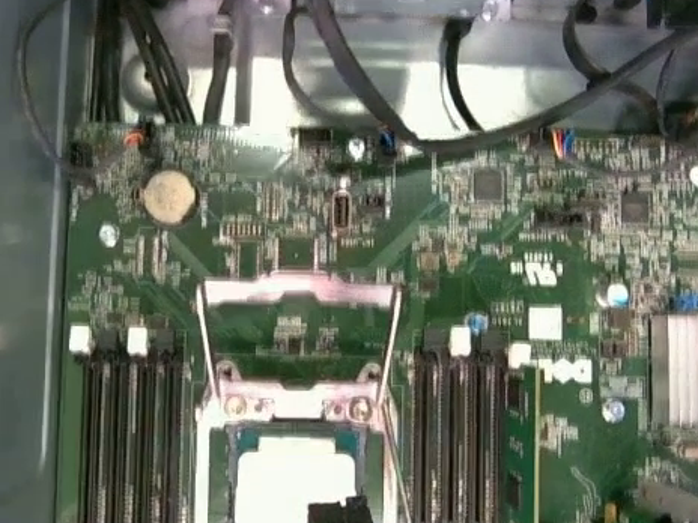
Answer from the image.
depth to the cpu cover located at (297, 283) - 8.8 inches
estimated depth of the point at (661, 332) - 9.1 inches
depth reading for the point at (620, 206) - 9.5 inches
